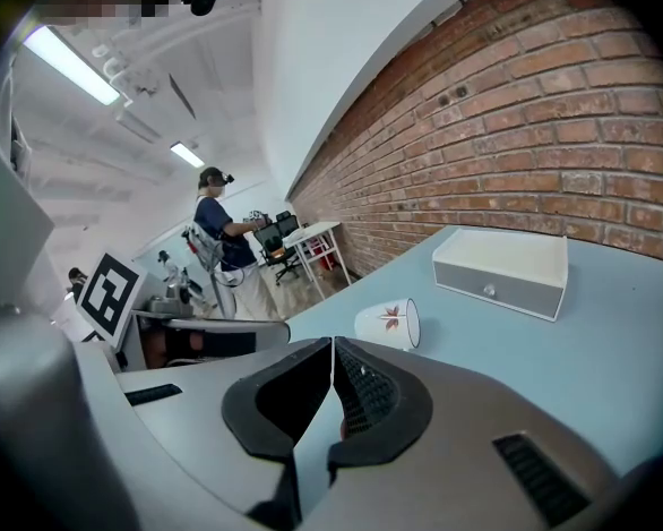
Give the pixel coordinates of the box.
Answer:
(500, 270)

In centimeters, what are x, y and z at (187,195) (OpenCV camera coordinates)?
(-354.1, -168.2, 327.1)

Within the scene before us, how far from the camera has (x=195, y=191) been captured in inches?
130.87

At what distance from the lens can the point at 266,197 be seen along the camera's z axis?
3835 mm

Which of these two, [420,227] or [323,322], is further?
[420,227]

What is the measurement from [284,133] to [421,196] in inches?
63.31

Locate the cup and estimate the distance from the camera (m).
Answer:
[387,320], 0.235 m

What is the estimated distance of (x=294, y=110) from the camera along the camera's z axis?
989mm

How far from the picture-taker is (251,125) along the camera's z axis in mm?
2659

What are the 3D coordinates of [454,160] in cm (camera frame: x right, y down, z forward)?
(40.7, -34.4, 43.6)

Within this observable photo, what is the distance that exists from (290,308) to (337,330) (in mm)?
1804

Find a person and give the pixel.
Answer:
[222, 249]

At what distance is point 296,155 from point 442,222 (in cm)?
145.6

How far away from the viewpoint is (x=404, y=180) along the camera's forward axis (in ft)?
2.26

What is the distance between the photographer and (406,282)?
1.331 feet

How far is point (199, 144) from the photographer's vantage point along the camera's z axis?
2434 mm

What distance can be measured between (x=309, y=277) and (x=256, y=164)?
318.2 cm

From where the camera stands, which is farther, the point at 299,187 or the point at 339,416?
the point at 299,187

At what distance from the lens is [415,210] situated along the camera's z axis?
0.72 metres

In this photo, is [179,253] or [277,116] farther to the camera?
[179,253]
